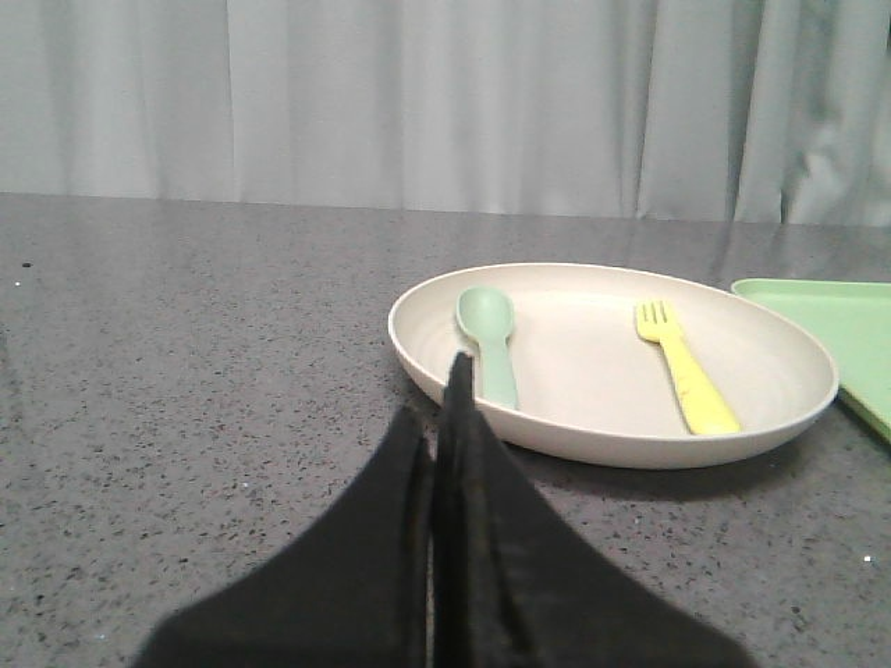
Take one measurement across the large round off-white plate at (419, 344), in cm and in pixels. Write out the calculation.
Actual size: about 20.3 cm
Opposite edges: (389, 332), (832, 400)
Size in pixels = sqrt((832 - 389)^2 + (400 - 332)^2) = 448 px
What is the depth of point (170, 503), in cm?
25.9
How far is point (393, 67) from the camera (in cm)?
69.8
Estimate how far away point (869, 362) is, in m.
0.401
